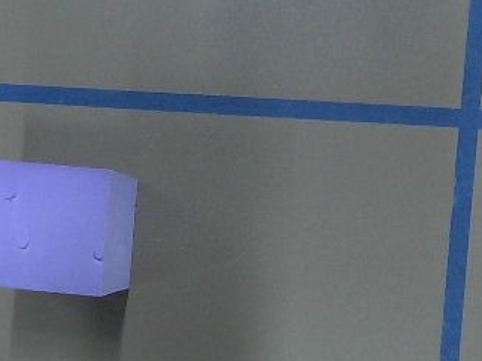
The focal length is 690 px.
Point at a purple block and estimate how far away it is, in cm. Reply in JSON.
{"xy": [57, 221], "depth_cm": 32.4}
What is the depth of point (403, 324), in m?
0.37
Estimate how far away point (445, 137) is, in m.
0.36
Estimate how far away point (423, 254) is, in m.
0.37
